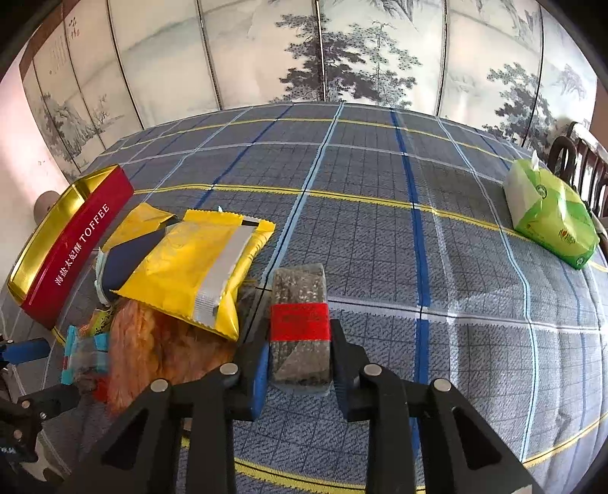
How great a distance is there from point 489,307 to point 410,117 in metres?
0.399

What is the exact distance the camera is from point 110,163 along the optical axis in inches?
15.62

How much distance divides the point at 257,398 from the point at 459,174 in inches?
12.05

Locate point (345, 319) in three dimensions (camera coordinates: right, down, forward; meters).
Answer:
(0.028, 0.034, 0.137)

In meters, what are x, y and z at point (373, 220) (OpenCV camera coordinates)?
(0.062, -0.035, 0.185)

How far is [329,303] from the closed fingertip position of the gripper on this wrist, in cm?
2.5

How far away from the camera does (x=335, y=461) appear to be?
8.6 centimetres

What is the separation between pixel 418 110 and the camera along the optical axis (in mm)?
728

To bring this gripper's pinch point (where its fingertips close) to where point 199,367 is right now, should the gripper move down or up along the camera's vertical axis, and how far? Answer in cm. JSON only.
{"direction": "down", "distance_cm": 1.8}

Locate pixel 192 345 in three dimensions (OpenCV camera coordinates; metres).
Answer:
(-0.059, 0.045, 0.113)

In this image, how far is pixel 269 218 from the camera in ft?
0.642

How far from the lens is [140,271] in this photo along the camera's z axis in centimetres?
10.5

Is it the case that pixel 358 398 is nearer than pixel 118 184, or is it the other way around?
pixel 358 398

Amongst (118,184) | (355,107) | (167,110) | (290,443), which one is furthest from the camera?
(167,110)

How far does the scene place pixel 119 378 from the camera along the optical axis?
0.086 m

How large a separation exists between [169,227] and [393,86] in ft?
3.130

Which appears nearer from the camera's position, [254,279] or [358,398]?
[358,398]

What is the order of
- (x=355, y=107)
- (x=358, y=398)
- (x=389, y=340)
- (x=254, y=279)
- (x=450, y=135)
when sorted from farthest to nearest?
(x=355, y=107)
(x=450, y=135)
(x=254, y=279)
(x=389, y=340)
(x=358, y=398)

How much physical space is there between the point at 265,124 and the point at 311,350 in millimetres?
378

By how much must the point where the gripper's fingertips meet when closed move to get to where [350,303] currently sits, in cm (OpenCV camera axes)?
(3.0, -1.1, 1.2)

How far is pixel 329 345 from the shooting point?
0.306 feet

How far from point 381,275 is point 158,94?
129.6 centimetres

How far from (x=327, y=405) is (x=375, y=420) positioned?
0.061 meters

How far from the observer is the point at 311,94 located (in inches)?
29.70

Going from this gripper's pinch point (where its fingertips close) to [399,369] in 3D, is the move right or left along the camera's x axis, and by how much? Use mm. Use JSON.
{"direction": "right", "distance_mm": 55}

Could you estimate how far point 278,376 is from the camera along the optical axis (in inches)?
3.42

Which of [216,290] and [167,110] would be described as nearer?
[216,290]
